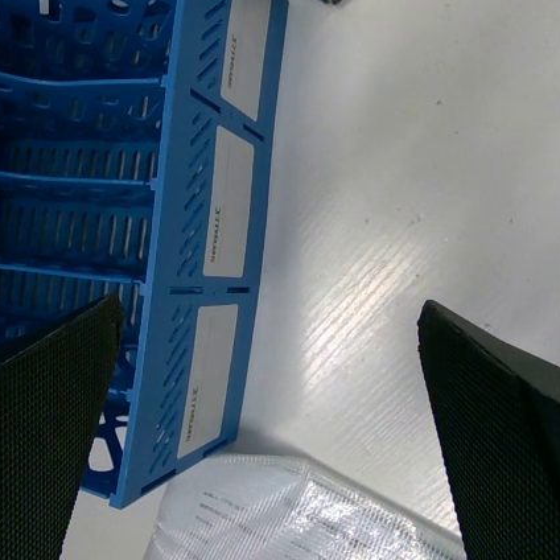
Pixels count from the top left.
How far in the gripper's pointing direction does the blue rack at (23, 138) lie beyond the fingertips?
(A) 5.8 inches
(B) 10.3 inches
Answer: (B) 10.3 inches
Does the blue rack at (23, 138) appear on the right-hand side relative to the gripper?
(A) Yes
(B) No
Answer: (B) No
